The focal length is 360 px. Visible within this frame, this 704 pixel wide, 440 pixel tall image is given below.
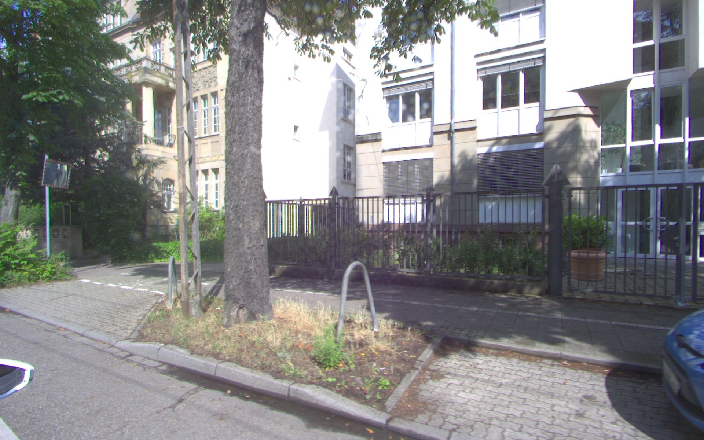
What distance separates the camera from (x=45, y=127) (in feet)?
41.4

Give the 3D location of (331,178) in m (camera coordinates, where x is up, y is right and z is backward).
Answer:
(3.00, -1.36, -23.11)

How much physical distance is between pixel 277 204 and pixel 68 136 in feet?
35.1

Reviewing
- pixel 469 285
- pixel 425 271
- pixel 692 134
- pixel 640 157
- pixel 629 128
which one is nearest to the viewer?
pixel 469 285

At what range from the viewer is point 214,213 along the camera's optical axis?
19.5 m

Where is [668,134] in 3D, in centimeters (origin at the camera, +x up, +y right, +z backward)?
(332, 1175, -1338)

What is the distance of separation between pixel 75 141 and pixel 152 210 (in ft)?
20.0

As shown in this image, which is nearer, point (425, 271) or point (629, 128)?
point (425, 271)

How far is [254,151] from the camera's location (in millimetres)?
4973

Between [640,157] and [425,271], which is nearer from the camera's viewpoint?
[425,271]

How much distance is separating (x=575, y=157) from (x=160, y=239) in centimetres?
1793

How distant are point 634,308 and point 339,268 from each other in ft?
19.7

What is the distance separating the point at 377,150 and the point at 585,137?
7298 millimetres

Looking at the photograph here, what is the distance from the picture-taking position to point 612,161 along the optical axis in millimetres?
12656

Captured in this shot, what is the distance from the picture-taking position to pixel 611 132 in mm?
11951

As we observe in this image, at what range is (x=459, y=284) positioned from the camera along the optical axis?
7.52 meters

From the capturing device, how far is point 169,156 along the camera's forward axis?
20.7 meters

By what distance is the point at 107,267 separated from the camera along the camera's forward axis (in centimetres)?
1251

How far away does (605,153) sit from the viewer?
12.7 meters

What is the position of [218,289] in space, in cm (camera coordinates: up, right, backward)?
(-136, -305, -820)

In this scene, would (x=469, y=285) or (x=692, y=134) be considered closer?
(x=469, y=285)

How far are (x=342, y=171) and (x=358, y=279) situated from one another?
51.0 ft

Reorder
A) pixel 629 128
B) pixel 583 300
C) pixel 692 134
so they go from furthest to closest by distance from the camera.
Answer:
pixel 692 134
pixel 629 128
pixel 583 300
